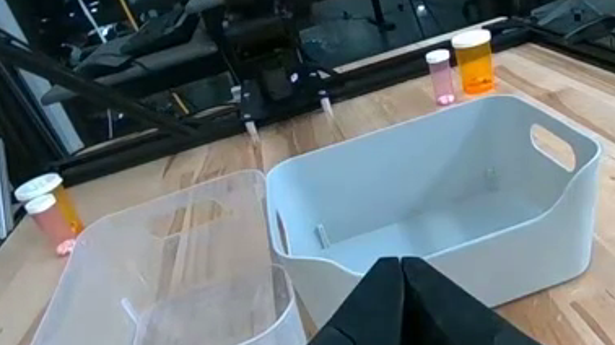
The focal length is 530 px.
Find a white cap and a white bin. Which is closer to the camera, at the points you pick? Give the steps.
White cap: pixel (469, 39), depth ≈ 62.5 cm
White bin: pixel (440, 189), depth ≈ 42.3 cm
Depths: 42.3 < 62.5
Closer: white bin
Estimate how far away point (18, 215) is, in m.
0.677
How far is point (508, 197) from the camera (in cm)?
41.5
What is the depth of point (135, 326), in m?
0.396
